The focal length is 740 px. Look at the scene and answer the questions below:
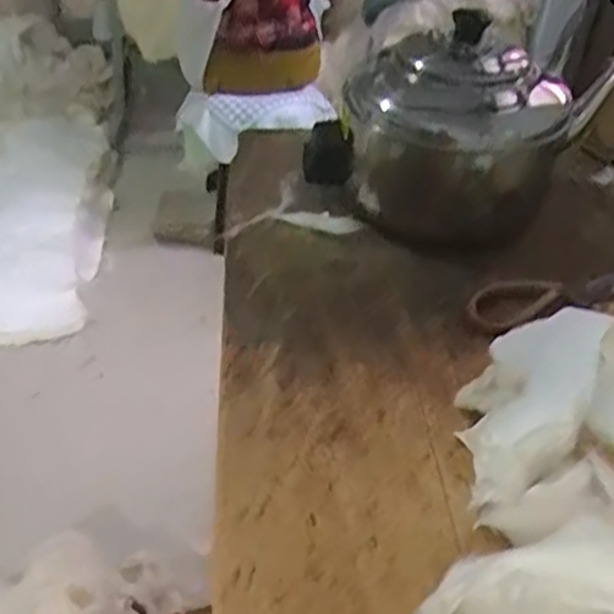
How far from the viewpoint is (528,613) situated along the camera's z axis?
40.7 centimetres

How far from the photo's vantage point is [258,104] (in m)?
2.094

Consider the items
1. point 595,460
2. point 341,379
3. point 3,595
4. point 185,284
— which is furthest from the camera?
point 185,284

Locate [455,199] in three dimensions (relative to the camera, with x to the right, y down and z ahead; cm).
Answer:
(14.2, -10.3, 72.5)

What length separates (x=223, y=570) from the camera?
1.453 feet

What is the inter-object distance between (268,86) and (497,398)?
169.7 centimetres

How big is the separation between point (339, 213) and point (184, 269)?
4.114 feet

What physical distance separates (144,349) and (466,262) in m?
1.424

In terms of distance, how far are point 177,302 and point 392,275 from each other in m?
1.327

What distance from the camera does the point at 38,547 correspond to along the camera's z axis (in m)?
1.356

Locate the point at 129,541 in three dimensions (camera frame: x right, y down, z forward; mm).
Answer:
(-351, 463, 1427)

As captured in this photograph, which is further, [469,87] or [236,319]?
[469,87]

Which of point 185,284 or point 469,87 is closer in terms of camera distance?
point 469,87

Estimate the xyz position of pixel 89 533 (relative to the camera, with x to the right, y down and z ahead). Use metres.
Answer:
(-0.435, 0.455, 1.444)

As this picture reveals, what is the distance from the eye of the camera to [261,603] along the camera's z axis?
0.431 m

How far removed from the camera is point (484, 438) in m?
0.529

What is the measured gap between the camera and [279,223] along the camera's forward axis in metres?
0.748

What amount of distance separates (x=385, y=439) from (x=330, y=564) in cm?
11.2

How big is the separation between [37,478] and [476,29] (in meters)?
1.897

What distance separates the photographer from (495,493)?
0.479 meters

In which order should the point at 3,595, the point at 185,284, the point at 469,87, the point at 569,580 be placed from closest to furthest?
the point at 569,580
the point at 469,87
the point at 3,595
the point at 185,284

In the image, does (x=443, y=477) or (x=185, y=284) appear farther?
(x=185, y=284)

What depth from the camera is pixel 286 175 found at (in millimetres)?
840
